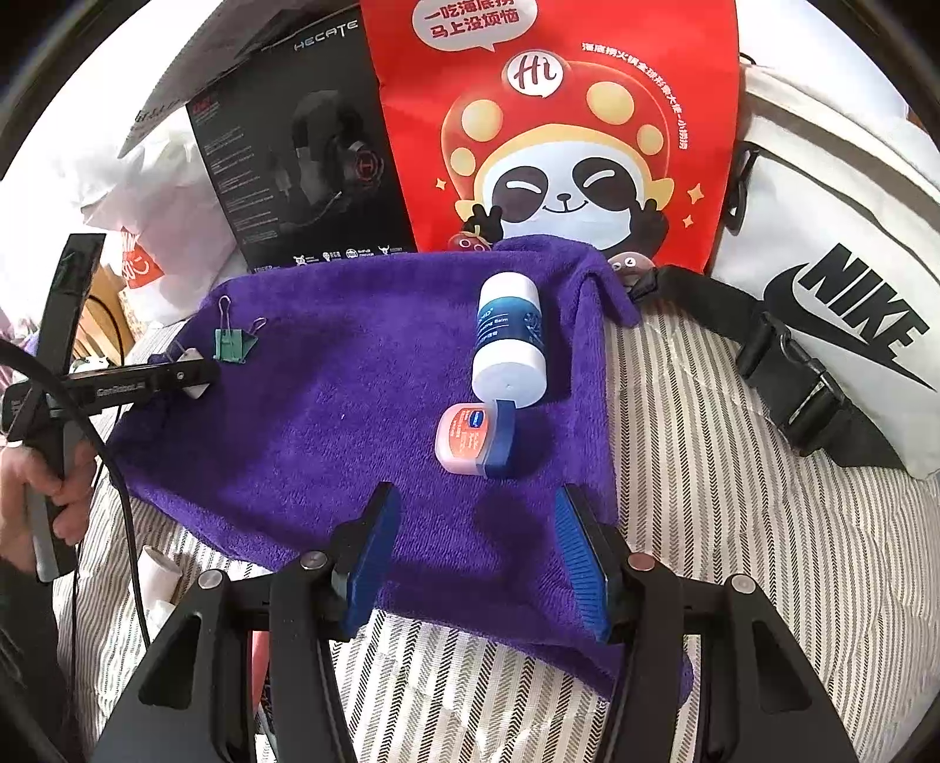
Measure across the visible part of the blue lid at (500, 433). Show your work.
Real size ≈ 3.5 cm
Edge pixels: (494, 477), (506, 400)
Size in the image = √((506 - 494)² + (477 - 400)²) = 78 px
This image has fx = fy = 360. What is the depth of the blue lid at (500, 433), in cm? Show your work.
Distance = focal length × real size / size in the image = 360 × 3.5 / 78 = 16.2 cm
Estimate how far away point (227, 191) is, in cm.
24.6
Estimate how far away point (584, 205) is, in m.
0.204
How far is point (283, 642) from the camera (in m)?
0.049
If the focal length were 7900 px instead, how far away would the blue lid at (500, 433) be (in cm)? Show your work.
Distance = focal length × real size / size in the image = 7900 × 3.5 / 78 = 354.5 cm
